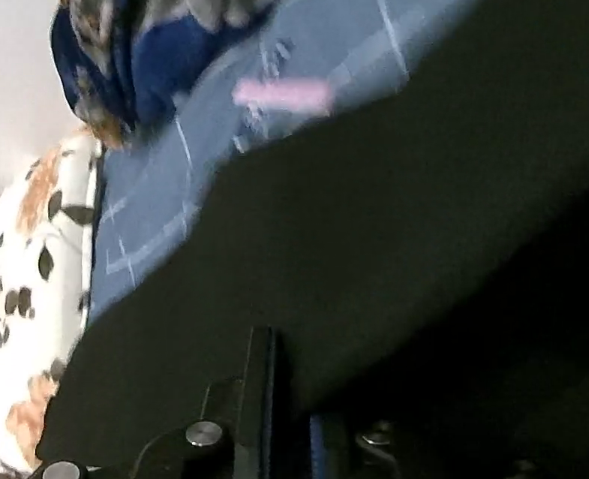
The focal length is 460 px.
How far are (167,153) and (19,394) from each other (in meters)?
0.46

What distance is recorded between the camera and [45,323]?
1.954ft

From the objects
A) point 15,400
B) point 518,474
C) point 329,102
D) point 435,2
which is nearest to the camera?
point 518,474

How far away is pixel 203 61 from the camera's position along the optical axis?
14.32 inches

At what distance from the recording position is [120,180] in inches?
23.48

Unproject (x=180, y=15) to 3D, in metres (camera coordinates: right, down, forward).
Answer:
(-0.094, -0.185, 0.342)

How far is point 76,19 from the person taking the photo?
0.37m

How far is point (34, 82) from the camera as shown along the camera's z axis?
645 millimetres

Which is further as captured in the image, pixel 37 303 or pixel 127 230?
pixel 37 303

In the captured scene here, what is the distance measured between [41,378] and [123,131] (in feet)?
1.25

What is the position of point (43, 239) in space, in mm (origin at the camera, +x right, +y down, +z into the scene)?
(-383, 3, 633)

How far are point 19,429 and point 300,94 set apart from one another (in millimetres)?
639

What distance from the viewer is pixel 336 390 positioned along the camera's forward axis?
0.292 ft

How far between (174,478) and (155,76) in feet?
1.27

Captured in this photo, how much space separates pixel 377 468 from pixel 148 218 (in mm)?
421

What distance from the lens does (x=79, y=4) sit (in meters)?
0.36

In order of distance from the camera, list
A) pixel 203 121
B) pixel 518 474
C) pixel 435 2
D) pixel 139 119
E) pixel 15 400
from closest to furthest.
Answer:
pixel 518 474, pixel 435 2, pixel 203 121, pixel 139 119, pixel 15 400

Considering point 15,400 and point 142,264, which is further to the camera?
point 15,400

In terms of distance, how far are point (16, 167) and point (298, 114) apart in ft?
2.71

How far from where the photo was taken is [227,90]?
14.44 inches

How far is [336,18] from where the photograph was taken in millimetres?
267

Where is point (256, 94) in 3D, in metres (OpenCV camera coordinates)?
(-0.028, -0.107, 0.329)

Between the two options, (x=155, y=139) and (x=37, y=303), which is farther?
(x=37, y=303)
